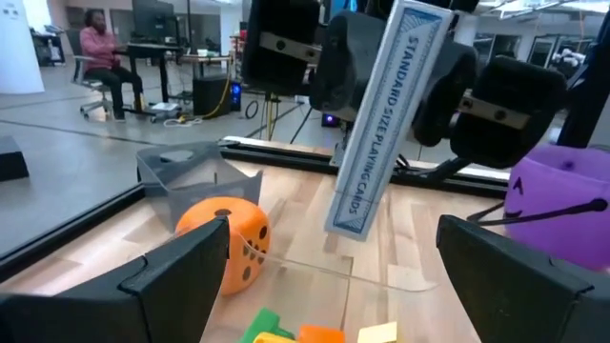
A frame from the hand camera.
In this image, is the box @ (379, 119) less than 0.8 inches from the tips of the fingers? No
